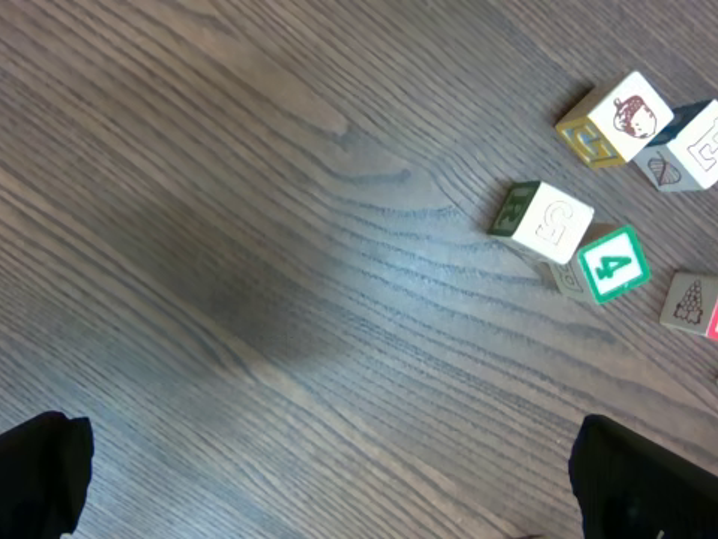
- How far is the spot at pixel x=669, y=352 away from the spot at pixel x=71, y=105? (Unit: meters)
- ~0.343 m.
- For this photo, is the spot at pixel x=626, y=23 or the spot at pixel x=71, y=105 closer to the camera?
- The spot at pixel x=71, y=105.
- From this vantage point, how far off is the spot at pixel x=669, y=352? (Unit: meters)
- ~0.286 m.
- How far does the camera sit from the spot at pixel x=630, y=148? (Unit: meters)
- ~0.237 m.
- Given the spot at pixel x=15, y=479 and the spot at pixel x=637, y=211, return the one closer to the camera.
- The spot at pixel x=15, y=479.
